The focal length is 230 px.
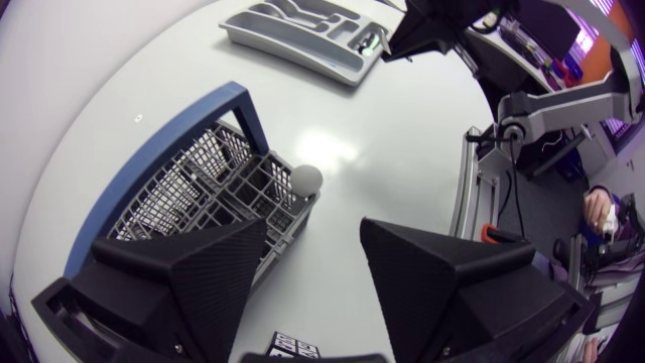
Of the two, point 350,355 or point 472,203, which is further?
point 472,203

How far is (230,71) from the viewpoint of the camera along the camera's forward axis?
0.43 m

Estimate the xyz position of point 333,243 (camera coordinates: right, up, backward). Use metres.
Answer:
(0.027, -0.108, -0.298)

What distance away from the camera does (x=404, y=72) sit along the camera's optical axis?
1.581 feet

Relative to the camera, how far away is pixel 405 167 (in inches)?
14.23

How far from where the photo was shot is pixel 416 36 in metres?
0.20

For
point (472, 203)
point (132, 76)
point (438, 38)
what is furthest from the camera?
point (132, 76)

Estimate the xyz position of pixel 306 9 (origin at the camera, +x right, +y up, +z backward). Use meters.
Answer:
(-0.019, 0.469, -0.579)

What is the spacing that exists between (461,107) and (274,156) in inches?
18.71

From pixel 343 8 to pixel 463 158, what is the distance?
49.8 cm

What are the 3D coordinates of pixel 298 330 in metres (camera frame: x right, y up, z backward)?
(-0.018, -0.214, -0.239)

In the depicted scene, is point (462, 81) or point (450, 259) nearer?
point (450, 259)

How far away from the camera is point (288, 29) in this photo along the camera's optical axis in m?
0.46

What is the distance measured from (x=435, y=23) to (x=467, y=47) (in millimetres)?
44

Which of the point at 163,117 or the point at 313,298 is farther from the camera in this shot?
the point at 163,117

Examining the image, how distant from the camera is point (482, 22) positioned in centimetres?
85.6

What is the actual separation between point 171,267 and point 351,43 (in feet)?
1.75

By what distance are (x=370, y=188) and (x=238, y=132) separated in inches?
8.37

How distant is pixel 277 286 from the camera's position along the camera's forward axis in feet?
0.87

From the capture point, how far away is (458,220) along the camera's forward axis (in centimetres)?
30.8

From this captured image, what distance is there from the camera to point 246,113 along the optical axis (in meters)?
0.16

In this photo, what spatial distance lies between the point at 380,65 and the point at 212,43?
1.377ft

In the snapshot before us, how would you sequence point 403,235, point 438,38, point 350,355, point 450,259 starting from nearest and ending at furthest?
point 450,259, point 403,235, point 438,38, point 350,355
